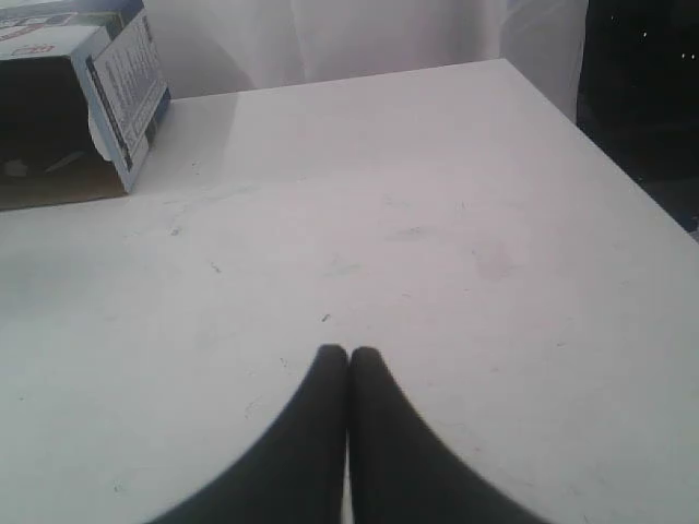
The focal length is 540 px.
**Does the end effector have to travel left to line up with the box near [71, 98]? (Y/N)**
Y

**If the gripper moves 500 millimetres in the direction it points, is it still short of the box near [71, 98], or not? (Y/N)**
N

